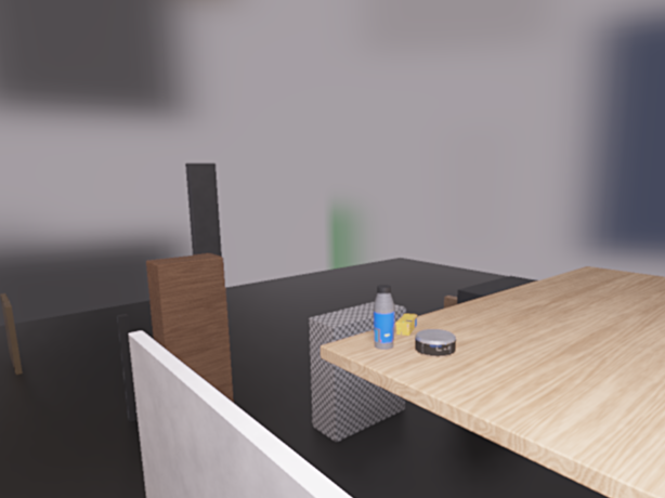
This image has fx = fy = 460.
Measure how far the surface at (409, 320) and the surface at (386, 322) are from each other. 12.6 centimeters
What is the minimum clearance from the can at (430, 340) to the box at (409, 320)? 6.2 centimeters
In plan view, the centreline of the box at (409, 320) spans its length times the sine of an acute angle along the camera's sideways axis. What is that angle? 24°
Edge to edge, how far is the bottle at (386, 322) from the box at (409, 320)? 5.9 centimeters
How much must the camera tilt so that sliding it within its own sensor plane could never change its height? 81°
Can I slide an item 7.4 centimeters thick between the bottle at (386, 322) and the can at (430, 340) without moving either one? No
